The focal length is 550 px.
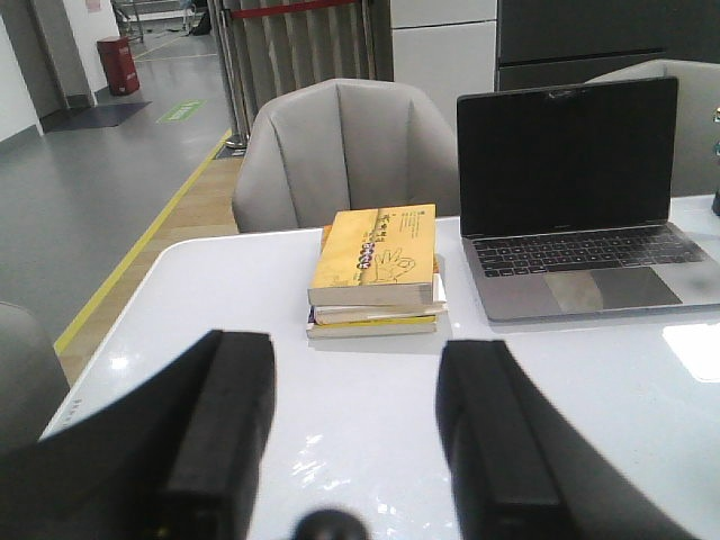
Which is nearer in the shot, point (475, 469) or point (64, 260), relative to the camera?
point (475, 469)

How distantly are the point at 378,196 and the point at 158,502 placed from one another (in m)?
1.117

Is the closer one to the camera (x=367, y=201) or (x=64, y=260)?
(x=367, y=201)

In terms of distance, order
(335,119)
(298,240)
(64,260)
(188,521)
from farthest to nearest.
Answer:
(64,260)
(335,119)
(298,240)
(188,521)

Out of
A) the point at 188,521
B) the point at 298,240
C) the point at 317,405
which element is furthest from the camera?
the point at 298,240

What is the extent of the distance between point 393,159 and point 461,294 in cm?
50.2

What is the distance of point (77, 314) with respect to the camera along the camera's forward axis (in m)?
2.160

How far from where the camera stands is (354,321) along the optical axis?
648mm

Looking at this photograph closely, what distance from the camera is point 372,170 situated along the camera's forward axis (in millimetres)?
1162

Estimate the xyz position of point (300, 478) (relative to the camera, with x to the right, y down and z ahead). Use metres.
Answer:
(-0.052, 0.203, 0.482)

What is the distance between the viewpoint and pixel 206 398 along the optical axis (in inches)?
3.64

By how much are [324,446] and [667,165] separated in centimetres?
61.6

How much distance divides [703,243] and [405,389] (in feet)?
1.624

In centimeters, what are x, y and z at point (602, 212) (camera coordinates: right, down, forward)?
(35.1, -4.8, 80.7)

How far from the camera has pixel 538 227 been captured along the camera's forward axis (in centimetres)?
81.6

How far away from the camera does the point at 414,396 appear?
0.557m

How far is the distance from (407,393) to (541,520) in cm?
50.6

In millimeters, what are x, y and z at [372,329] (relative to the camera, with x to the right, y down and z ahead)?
(14, 99, 646)

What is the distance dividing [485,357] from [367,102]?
3.535 feet

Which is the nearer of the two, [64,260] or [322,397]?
[322,397]

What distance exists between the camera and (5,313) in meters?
0.730

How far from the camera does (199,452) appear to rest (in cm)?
8.1

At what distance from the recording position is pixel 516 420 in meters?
0.086
